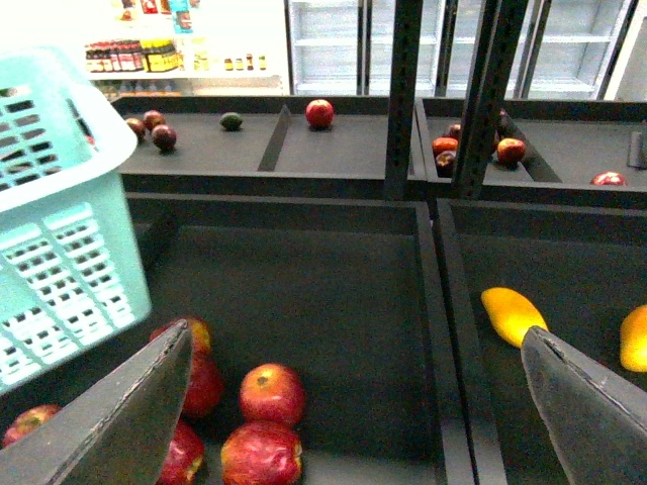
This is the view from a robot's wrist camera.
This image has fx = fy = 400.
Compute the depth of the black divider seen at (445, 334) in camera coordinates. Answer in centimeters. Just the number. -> 54.8
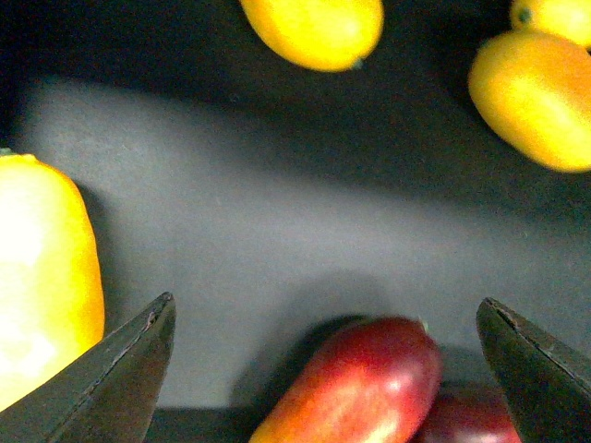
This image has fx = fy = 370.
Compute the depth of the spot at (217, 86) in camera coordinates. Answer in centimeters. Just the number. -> 20.9
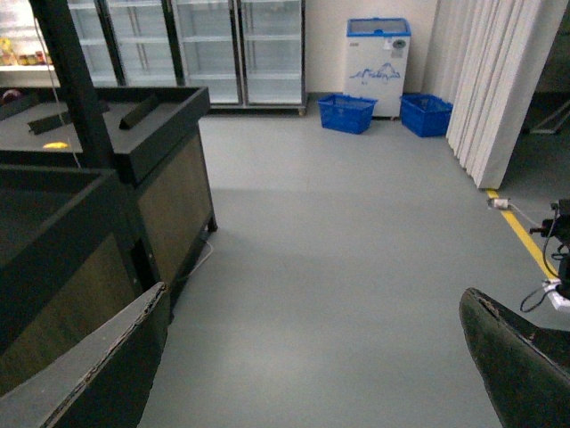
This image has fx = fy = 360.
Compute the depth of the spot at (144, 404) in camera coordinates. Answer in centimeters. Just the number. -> 8.6
